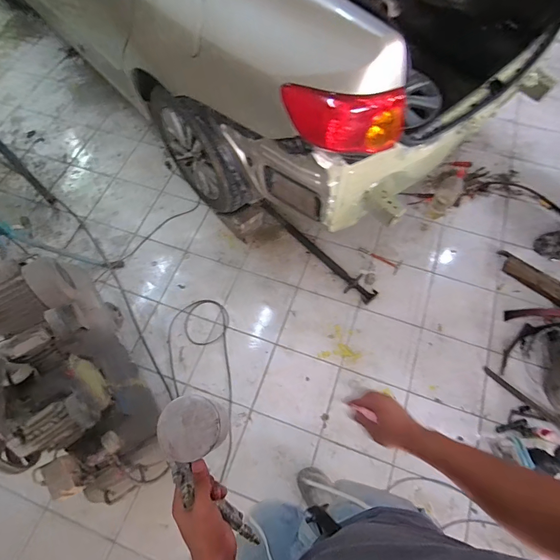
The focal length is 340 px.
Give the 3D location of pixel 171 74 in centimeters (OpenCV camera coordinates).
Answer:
(-39.4, -74.0, 126.2)

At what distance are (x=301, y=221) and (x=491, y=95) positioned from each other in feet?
3.096

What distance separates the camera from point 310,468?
4.407ft

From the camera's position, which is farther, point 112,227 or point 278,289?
point 112,227

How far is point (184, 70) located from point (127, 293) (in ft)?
3.384

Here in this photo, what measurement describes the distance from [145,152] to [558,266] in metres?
2.443

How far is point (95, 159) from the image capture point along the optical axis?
2.184 m

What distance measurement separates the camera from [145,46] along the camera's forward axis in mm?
1366

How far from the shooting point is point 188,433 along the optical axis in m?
0.411

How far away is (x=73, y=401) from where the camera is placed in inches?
29.95

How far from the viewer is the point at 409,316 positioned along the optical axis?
5.471 ft

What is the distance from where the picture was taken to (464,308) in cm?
168.0

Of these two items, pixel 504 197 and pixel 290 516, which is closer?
pixel 290 516

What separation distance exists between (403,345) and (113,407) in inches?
48.82

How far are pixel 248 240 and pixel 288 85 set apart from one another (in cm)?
98.9

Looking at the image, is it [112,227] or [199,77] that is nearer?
[199,77]

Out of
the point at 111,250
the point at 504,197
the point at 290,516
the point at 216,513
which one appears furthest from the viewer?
the point at 504,197

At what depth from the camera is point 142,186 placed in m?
2.031

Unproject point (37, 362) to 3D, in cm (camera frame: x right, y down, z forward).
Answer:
(-66.5, 22.7, 91.4)

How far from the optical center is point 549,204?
2045 millimetres

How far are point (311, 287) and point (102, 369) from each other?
0.983m

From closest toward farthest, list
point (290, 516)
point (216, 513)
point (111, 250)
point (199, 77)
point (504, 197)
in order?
point (216, 513)
point (290, 516)
point (199, 77)
point (111, 250)
point (504, 197)

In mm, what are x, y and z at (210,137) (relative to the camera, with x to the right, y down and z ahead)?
(-272, -553, 1346)
